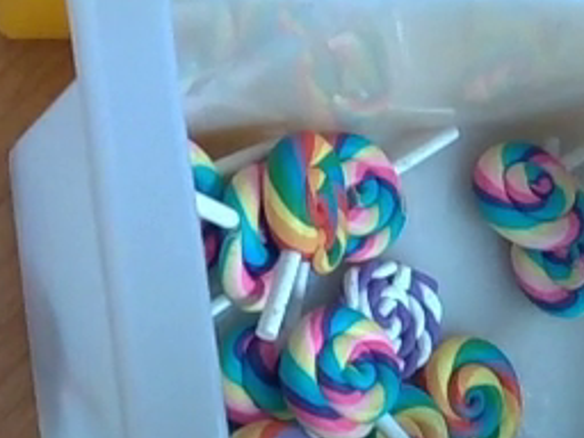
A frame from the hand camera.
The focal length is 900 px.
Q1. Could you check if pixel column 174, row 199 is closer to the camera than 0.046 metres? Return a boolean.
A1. False

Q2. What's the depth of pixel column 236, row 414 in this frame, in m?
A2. 0.167

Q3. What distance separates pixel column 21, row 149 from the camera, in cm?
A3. 15.2

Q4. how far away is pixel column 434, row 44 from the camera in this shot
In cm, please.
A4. 14.1

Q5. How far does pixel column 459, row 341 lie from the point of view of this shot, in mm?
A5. 197

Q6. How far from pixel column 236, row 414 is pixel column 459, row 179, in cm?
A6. 8.1

